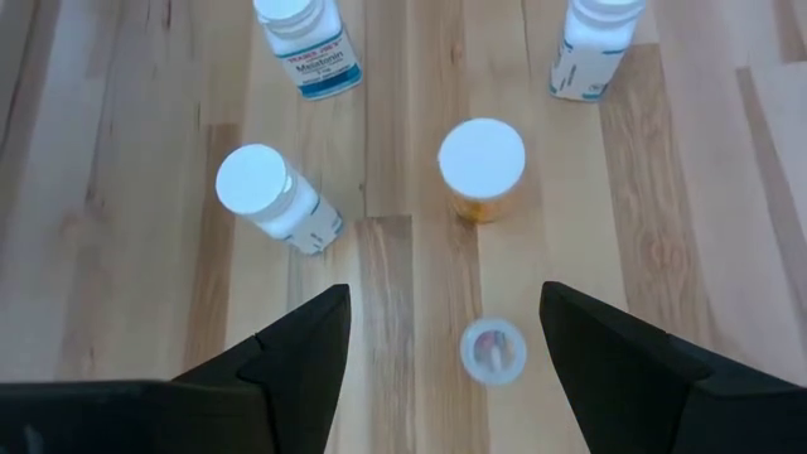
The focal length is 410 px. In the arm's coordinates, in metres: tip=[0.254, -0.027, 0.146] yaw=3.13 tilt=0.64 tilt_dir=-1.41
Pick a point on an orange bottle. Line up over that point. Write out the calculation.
Orange bottle: at (481, 164)
Where the gripper would land: (457, 330)
Gap right in the picture ≈ 0.017 m
Gap up in the picture ≈ 0.081 m
Picture right, in the arm's axes = (cos(yaw), sin(yaw)) = (cos(3.13), sin(3.13)) = (-1.000, 0.012)
Picture up, in the arm's axes = (-sin(yaw), cos(yaw)) = (-0.012, -1.000)
Move = gap right × picture right + gap up × picture up = 0.017 × (-1.000, 0.012) + 0.081 × (-0.012, -1.000) = (-0.018, -0.081) m
Target = tip + move = (0.254, -0.027) + (-0.018, -0.081) = (0.236, -0.108) m
Distance to move = √((-0.018)² + (-0.081)²) = 0.083 m
Lined up already (within 0.02 m)? 0.083 ≥ 0.02, so no
